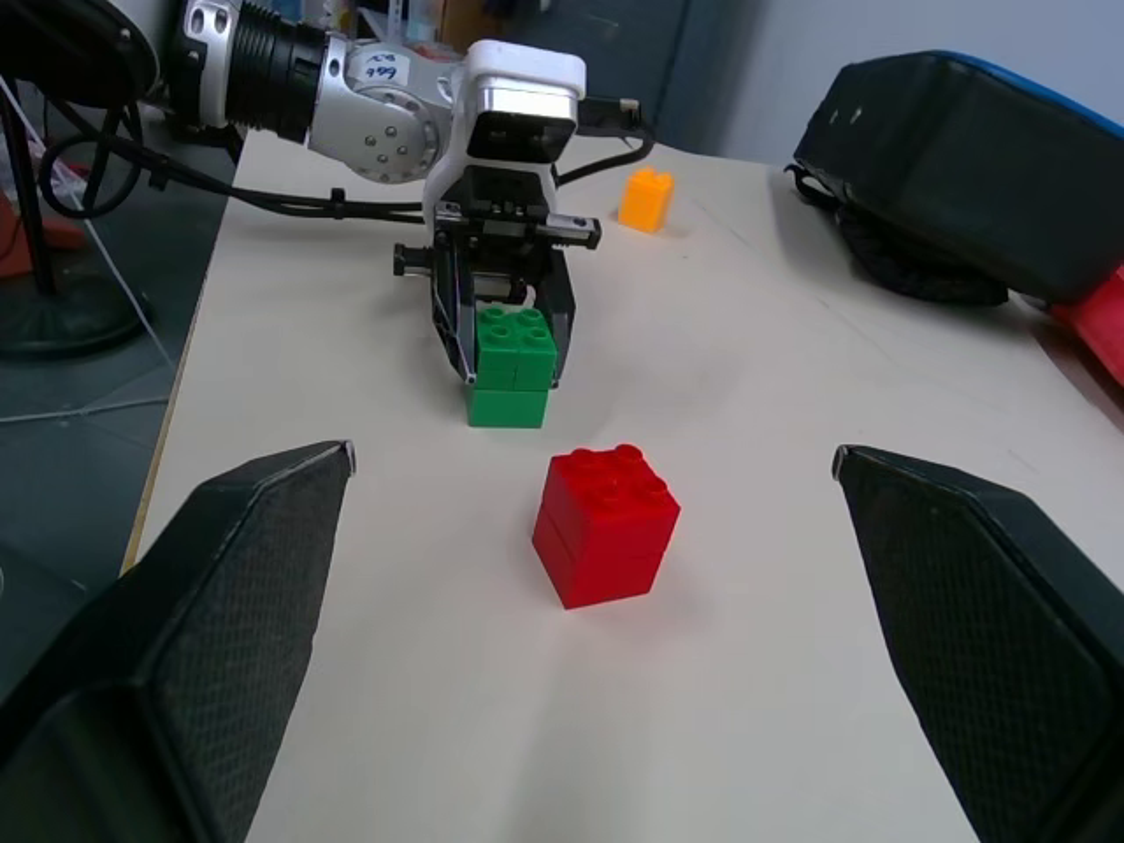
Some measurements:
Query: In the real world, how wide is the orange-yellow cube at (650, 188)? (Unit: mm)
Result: Approximately 37 mm
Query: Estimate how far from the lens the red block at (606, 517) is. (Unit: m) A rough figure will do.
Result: Approximately 0.21 m
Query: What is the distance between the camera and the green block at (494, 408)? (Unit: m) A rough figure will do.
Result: Approximately 0.29 m
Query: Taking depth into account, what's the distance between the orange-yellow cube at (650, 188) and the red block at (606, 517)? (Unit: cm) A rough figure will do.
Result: Approximately 41 cm
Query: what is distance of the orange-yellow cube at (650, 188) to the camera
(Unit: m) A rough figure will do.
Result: Approximately 0.55 m
